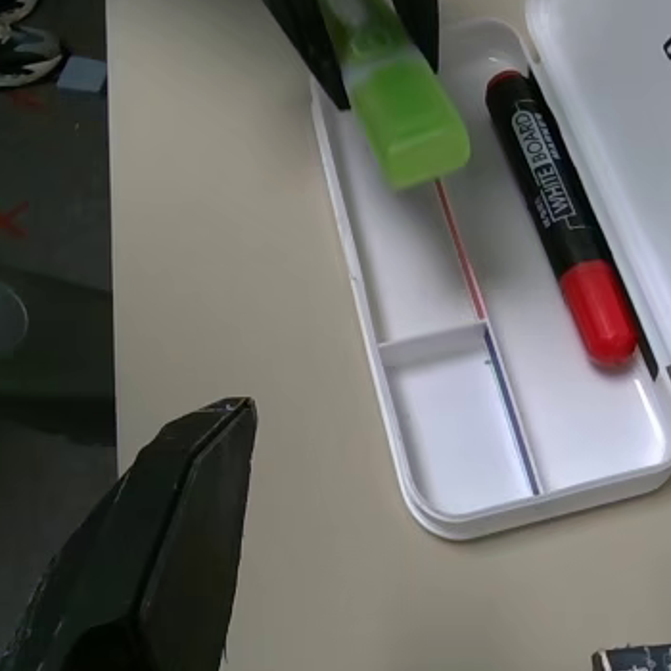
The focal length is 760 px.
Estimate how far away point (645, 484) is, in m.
0.225
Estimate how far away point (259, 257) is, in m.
0.274
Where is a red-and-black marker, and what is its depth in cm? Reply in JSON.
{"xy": [524, 121], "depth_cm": 27.3}
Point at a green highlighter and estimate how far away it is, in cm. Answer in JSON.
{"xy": [403, 108], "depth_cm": 21.4}
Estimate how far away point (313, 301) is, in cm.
26.5
